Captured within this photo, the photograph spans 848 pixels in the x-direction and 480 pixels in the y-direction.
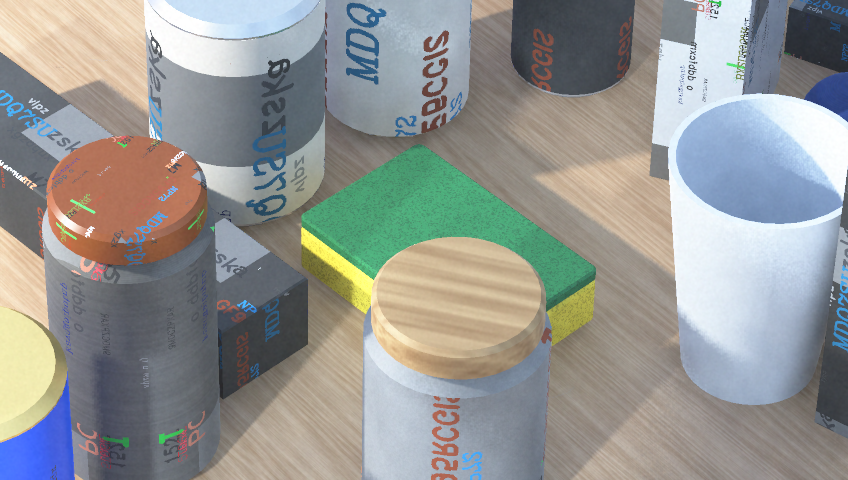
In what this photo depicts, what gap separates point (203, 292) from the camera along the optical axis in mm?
1376

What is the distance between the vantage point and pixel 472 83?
5.312ft

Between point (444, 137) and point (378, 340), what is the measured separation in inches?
9.56

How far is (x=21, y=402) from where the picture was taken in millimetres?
1315

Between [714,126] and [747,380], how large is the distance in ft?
0.336

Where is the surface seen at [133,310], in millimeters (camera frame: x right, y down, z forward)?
(-107, 26, 1359)

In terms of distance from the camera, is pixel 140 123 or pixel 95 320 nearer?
pixel 95 320

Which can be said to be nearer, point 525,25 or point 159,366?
point 159,366

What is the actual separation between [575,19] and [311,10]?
143mm

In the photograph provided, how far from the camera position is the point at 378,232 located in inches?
59.20

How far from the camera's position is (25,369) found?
1328mm

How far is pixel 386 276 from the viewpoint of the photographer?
137.3 cm

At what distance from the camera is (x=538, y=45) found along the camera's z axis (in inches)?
62.78

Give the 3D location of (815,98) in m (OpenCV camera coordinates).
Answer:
(0.166, -0.060, 1.561)

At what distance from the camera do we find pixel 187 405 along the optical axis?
4.609 feet

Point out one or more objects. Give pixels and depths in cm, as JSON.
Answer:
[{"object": "cup", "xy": [751, 268], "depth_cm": 141.4}]

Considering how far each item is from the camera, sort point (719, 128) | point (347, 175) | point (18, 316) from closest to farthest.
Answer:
1. point (18, 316)
2. point (719, 128)
3. point (347, 175)

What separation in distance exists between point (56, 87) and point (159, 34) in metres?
0.134
